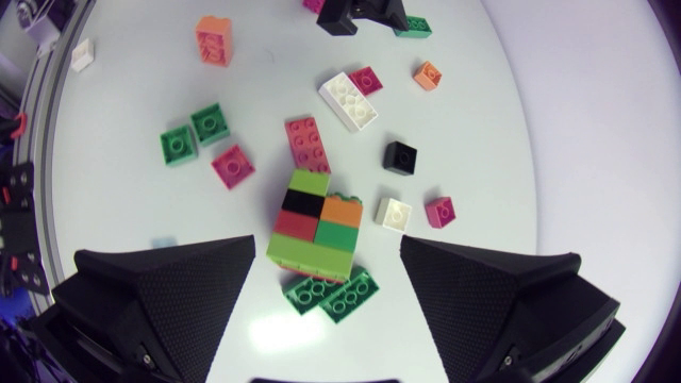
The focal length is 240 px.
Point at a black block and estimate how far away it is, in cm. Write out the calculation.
Pixel: (303, 203)
Edge pixels: (284, 199), (322, 207)
Size in the image = sqrt((322 - 284)^2 + (207 - 199)^2) = 39 px
True size ≈ 3.1 cm
Depth = focal length * true size / size in the image = 240 * 3.1 / 39 = 19.1 cm
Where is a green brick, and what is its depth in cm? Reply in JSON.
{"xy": [178, 147], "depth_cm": 19.9}
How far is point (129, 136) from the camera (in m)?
0.191
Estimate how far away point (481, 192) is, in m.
0.340
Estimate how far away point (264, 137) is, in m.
0.241
